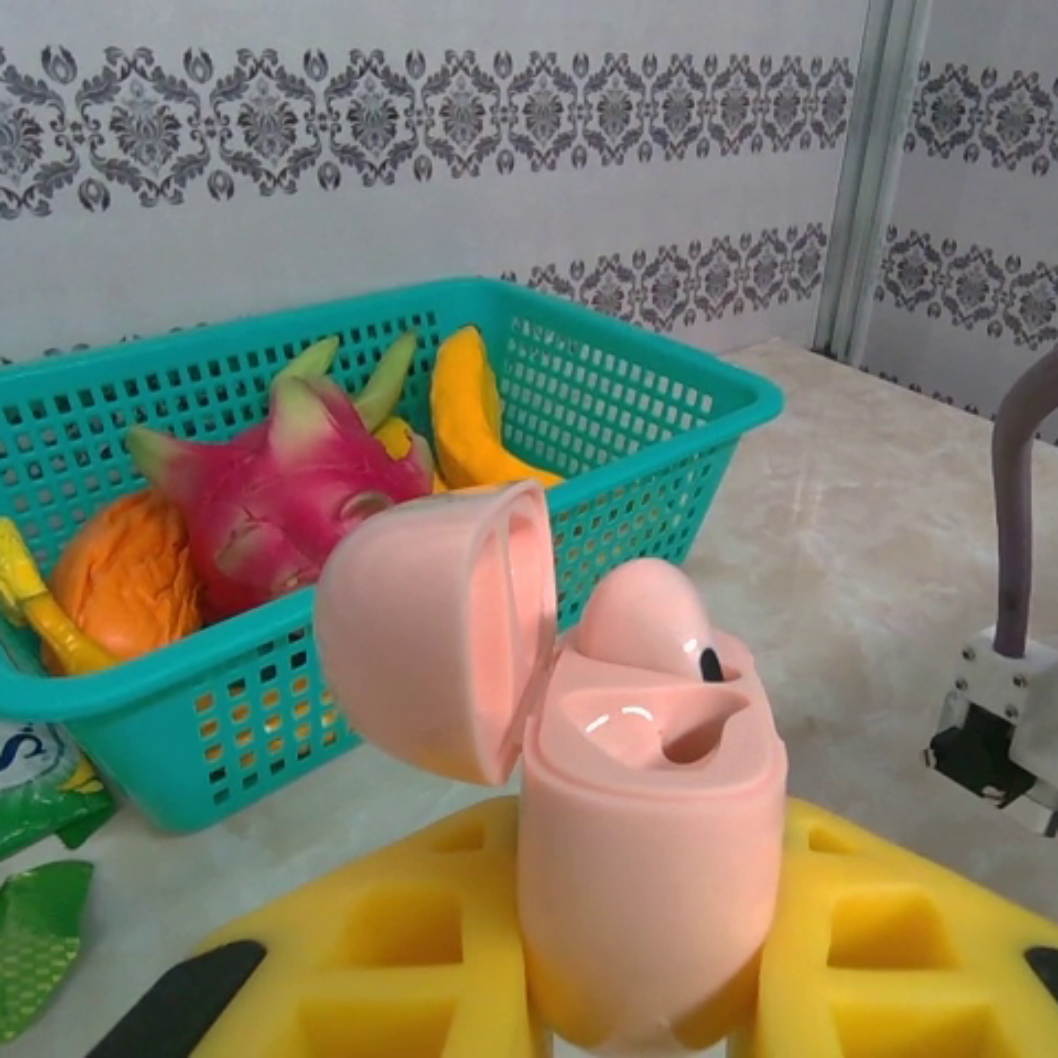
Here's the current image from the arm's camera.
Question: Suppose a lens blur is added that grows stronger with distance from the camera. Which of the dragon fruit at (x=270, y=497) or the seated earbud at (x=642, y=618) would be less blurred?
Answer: the seated earbud

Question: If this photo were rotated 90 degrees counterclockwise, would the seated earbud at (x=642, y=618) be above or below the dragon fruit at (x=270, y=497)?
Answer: above

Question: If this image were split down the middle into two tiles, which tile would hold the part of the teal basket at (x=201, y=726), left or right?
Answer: left

